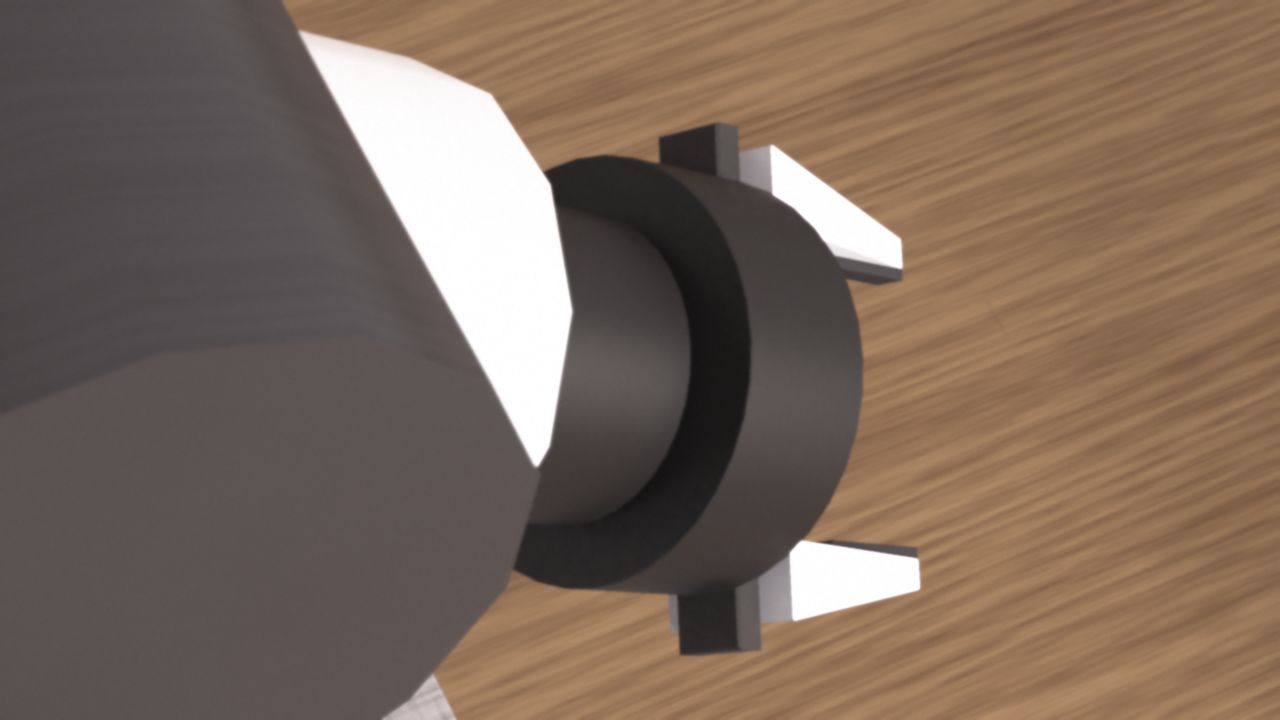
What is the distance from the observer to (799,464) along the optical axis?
1.457ft

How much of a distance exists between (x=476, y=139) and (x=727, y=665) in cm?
145.0

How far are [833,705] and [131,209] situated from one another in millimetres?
1527

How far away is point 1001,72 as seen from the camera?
2.110 metres

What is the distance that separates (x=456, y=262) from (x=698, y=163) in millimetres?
111

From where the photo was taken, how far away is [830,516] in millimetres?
1888

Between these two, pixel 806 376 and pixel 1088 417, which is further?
pixel 1088 417

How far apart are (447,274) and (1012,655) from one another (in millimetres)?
1493

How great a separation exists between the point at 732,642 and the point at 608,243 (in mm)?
74

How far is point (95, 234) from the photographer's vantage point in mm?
305

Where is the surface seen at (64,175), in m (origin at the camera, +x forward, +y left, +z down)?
(0.309, 0.063, -0.020)

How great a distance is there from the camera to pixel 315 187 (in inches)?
12.97

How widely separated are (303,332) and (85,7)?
5.2 centimetres

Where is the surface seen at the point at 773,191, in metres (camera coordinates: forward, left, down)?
(0.477, -0.022, -0.028)

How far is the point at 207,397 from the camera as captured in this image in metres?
0.306

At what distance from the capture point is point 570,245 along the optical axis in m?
0.425

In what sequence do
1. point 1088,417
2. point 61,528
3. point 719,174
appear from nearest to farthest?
point 61,528, point 719,174, point 1088,417

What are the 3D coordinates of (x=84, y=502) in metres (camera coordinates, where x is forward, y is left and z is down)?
(0.311, 0.061, 0.016)

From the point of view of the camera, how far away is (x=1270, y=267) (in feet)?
6.597

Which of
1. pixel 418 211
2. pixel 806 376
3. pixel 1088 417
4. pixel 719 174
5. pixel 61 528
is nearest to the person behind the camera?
pixel 61 528

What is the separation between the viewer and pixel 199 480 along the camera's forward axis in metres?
0.318

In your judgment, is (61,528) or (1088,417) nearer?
(61,528)

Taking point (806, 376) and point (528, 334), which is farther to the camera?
point (806, 376)
